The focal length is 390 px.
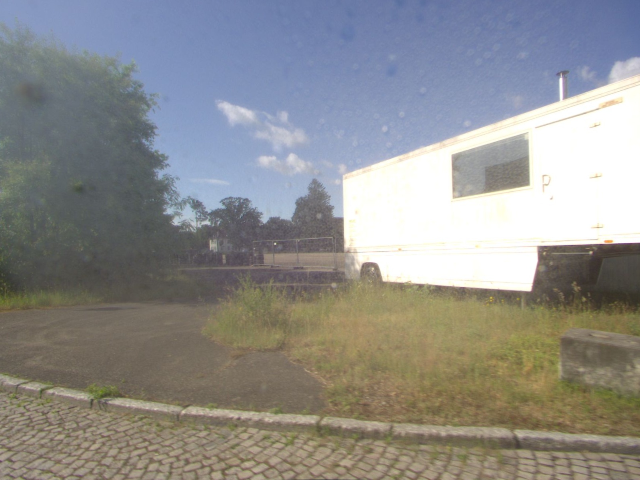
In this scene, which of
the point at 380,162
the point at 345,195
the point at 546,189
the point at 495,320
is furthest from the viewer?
the point at 345,195

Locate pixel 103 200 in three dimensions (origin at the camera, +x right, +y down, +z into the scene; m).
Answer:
(-7.59, -1.33, 13.85)

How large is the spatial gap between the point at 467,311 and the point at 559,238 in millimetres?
2000

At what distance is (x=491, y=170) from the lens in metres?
10.7

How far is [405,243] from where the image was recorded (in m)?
10.3

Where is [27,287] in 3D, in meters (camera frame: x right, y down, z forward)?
(-8.32, 1.31, 11.19)

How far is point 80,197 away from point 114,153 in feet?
6.14

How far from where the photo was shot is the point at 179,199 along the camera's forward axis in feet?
44.8

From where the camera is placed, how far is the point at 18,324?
748cm

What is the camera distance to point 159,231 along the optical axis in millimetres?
13032

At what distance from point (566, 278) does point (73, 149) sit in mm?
14010

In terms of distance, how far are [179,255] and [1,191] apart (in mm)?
5646

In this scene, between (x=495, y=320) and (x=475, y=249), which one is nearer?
(x=495, y=320)

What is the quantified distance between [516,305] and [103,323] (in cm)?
820

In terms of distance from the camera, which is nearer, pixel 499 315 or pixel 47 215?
pixel 499 315

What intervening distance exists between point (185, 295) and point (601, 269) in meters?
10.9

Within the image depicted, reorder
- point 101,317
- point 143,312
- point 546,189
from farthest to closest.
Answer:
1. point 143,312
2. point 101,317
3. point 546,189

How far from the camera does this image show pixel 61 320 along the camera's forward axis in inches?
310

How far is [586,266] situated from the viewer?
8.64 metres

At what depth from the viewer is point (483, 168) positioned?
10387 mm

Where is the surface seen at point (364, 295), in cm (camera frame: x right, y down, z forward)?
(106, 128, 930)

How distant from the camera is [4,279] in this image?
11.3m
